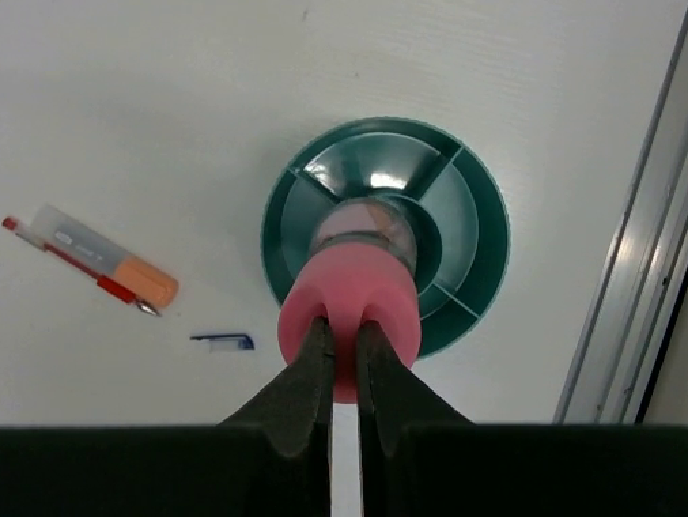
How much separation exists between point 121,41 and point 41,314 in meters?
0.221

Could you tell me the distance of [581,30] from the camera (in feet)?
1.270

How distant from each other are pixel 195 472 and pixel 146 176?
0.409 m

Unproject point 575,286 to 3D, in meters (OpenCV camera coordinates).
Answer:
(0.183, 0.022, 0.418)

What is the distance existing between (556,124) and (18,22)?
0.407 meters

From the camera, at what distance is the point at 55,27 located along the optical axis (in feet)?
1.288

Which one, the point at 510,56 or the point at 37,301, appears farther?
the point at 37,301

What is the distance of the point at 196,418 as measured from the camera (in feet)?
1.442

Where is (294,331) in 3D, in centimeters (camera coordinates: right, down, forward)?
(-1.4, 2.0, 14.9)

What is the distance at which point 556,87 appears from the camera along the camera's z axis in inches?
15.51

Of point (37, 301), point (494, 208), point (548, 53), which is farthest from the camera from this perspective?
point (37, 301)

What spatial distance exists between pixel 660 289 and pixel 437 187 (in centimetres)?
24.7

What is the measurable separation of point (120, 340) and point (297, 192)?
21.1 centimetres

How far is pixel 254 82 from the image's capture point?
39.7 centimetres

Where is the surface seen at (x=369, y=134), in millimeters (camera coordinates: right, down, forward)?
(15, -74, 317)

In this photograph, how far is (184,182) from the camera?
1.342ft

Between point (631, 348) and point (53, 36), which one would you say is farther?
point (631, 348)

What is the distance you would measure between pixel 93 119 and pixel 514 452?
436 millimetres

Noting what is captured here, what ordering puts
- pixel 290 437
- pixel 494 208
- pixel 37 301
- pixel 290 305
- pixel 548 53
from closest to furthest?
pixel 290 437, pixel 290 305, pixel 494 208, pixel 548 53, pixel 37 301

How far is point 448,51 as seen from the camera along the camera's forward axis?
1.283 ft

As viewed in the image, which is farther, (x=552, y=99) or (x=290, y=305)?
(x=552, y=99)

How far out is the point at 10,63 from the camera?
0.397 meters

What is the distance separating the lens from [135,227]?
16.34 inches
